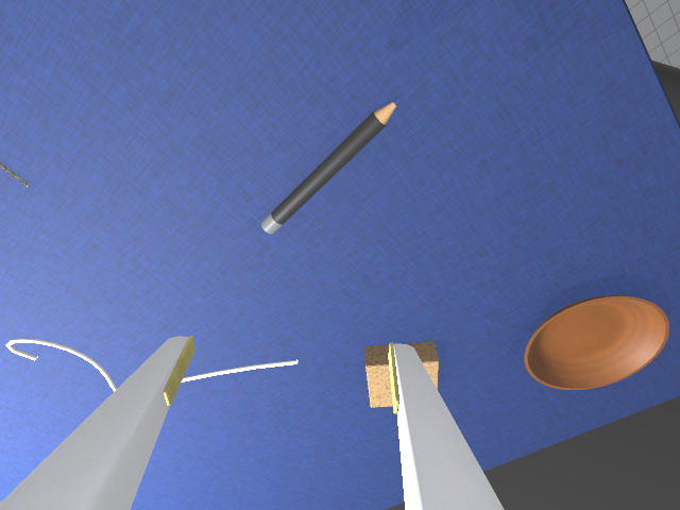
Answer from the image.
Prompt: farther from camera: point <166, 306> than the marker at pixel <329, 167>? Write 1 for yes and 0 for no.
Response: 1

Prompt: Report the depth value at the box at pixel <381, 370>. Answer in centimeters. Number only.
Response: 39.8

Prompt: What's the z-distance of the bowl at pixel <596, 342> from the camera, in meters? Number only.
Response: 0.404

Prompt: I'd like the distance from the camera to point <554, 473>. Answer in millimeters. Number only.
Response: 539

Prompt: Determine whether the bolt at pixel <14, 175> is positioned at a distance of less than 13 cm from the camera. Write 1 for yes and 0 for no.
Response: 0

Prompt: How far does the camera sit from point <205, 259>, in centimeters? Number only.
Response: 35.7

